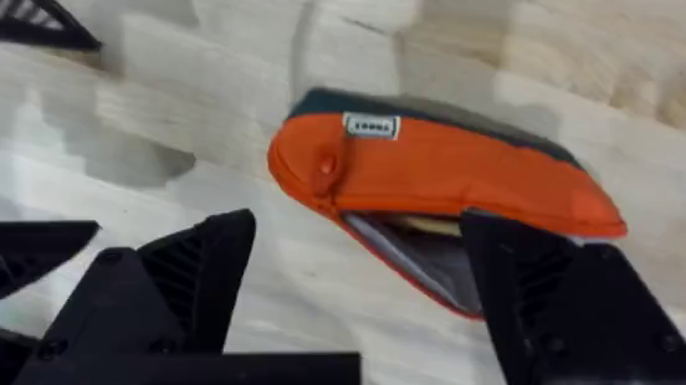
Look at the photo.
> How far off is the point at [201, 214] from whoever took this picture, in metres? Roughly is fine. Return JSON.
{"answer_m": 0.38}
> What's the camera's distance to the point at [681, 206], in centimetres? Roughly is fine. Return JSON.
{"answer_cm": 34}
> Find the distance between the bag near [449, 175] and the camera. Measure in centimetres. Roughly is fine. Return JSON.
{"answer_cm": 26}
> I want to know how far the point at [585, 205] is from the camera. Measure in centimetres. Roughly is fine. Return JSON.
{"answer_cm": 26}
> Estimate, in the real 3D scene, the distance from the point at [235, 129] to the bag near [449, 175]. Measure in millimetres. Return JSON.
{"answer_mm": 174}
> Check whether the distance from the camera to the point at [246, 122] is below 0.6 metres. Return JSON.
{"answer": true}
